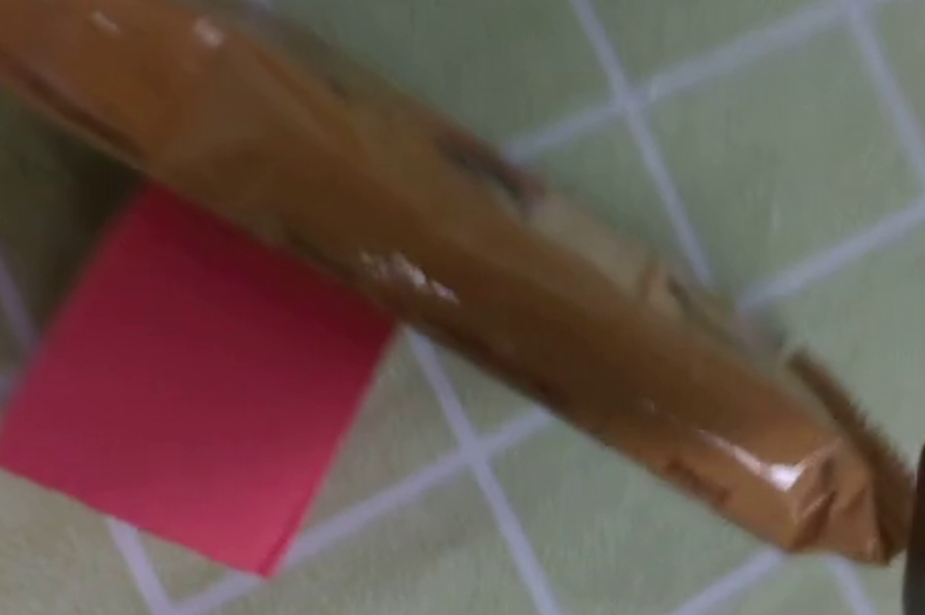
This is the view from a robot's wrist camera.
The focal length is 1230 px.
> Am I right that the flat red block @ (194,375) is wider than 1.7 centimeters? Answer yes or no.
Yes
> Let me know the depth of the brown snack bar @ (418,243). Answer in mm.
In camera coordinates, the brown snack bar @ (418,243) has a depth of 136 millimeters.
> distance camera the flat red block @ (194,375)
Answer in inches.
Measured from the camera, the flat red block @ (194,375) is 5.4 inches away.
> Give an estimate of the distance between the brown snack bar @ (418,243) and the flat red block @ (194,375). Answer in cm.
The distance separating the brown snack bar @ (418,243) and the flat red block @ (194,375) is roughly 2.9 centimeters.
